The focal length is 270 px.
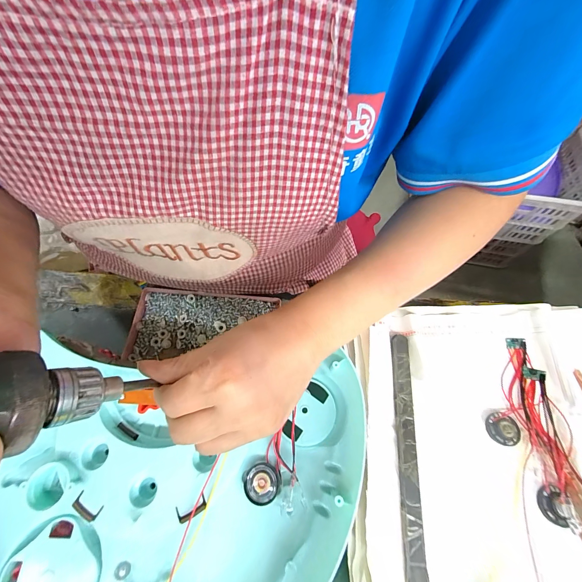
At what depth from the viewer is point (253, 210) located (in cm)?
16.7

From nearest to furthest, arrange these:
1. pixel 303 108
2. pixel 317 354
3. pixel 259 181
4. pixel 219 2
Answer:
pixel 219 2
pixel 303 108
pixel 259 181
pixel 317 354

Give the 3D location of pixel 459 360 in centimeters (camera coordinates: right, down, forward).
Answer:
(17.5, 7.2, 28.4)

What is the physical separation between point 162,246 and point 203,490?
19.0 centimetres

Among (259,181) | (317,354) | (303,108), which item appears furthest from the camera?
(317,354)

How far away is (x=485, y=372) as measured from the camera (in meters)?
0.276

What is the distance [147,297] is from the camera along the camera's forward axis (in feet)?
1.036

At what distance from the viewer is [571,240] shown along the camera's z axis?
1.213 meters

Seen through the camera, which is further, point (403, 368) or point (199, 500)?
point (403, 368)

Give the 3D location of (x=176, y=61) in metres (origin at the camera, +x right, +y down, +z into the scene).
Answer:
(-0.047, -0.094, 0.111)

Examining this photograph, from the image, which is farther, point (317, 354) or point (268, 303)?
point (268, 303)

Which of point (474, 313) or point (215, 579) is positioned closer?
point (215, 579)

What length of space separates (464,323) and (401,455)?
0.152m

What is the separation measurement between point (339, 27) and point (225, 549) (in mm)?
316

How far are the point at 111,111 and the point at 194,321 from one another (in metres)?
0.220

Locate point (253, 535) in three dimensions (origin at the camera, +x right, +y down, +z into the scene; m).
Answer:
(-0.028, 0.183, 0.203)

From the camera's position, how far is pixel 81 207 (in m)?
0.157

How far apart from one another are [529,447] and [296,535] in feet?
0.721

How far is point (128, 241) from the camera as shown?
19.3cm

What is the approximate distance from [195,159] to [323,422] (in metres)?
0.217

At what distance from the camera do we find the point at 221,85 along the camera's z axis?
121 mm

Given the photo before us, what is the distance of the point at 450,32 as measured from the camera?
0.124 m

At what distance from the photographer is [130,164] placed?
0.145m
